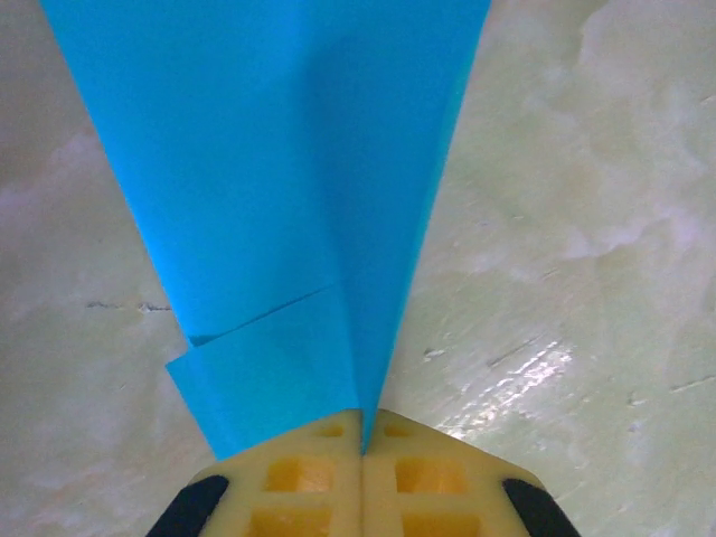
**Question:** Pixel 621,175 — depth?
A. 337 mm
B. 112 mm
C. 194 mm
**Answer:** B. 112 mm

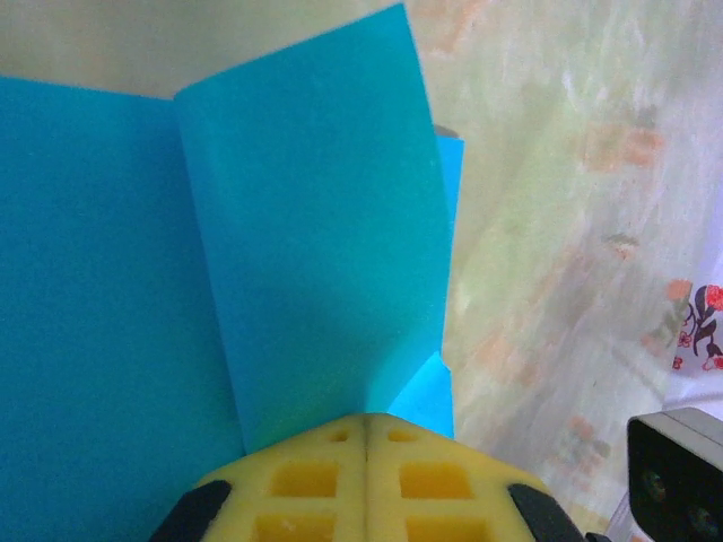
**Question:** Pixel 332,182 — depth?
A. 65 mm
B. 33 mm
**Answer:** A. 65 mm

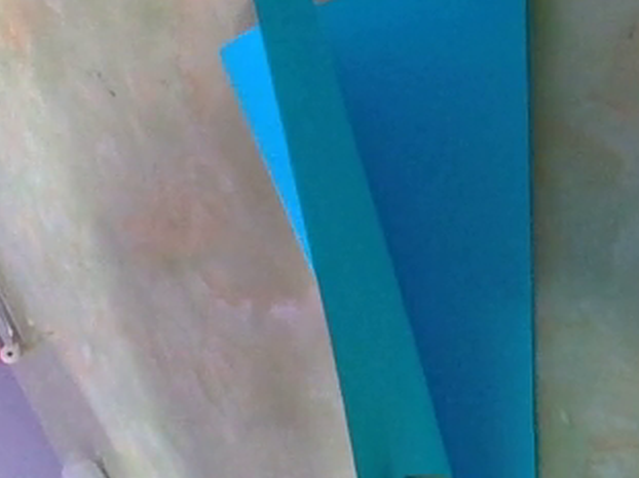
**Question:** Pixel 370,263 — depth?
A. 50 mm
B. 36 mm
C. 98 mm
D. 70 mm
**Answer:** C. 98 mm

